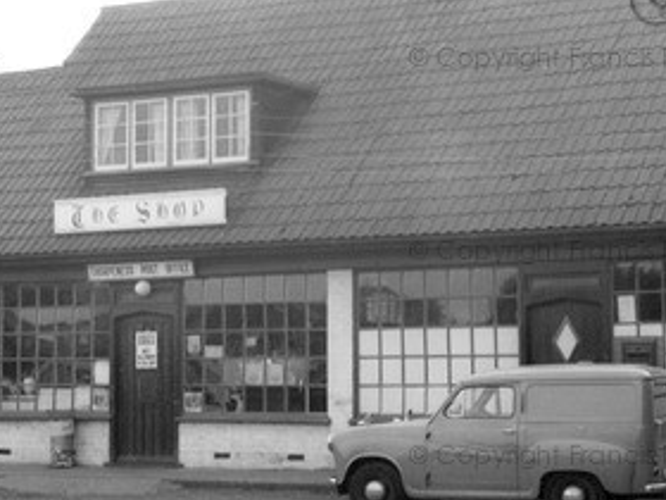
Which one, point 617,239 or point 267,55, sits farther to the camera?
point 267,55

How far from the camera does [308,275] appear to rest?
2444 centimetres

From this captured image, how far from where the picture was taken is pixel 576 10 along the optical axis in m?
25.5

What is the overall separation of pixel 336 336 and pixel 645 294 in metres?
4.46

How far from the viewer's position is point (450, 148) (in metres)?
24.2

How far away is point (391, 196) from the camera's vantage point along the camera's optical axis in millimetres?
23823

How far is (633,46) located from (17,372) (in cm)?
1041

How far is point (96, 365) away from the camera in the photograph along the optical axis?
85.3 ft

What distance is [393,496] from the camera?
750 inches

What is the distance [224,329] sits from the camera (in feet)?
82.3

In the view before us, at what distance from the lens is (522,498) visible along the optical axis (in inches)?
729

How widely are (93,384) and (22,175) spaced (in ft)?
13.0

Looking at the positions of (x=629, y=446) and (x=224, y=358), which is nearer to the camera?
(x=629, y=446)

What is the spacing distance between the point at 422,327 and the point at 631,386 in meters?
5.61

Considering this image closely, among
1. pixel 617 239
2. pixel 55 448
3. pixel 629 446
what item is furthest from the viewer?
pixel 55 448

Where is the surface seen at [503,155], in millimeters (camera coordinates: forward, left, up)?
(23634, -2288, 1267)

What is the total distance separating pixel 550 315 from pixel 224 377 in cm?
509

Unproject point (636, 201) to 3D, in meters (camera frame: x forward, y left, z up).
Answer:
(21.79, -3.75, 0.60)

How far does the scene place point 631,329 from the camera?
21.8 metres

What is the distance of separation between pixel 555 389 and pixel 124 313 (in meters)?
9.13

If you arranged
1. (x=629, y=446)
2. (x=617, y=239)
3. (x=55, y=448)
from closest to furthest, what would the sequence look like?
(x=629, y=446) → (x=617, y=239) → (x=55, y=448)

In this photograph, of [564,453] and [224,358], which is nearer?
[564,453]

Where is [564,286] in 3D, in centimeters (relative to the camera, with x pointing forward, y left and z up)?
(2245, -296, -47)
